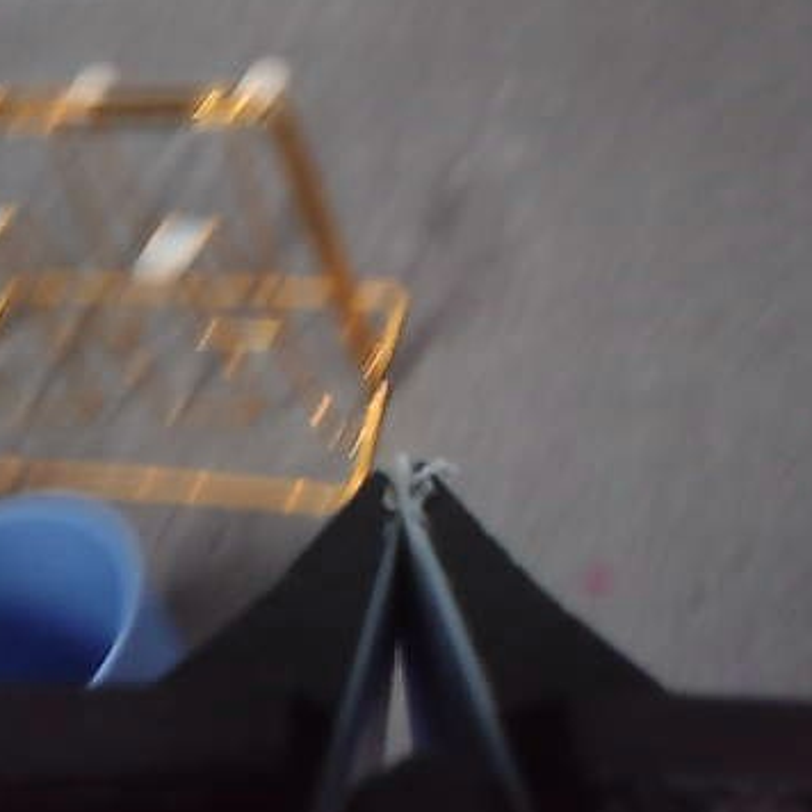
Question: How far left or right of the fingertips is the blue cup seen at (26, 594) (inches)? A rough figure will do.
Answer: left: 5

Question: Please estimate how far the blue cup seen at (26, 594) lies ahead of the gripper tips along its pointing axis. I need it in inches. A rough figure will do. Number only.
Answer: 7

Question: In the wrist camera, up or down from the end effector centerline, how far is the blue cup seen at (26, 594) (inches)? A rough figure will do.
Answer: down: 6

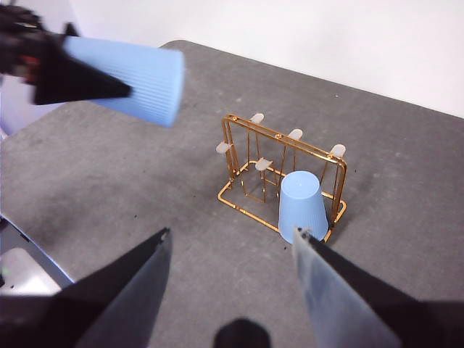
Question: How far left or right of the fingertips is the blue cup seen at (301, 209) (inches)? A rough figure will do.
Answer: right: 4

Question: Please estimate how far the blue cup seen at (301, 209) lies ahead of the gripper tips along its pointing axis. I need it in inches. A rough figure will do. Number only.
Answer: 12

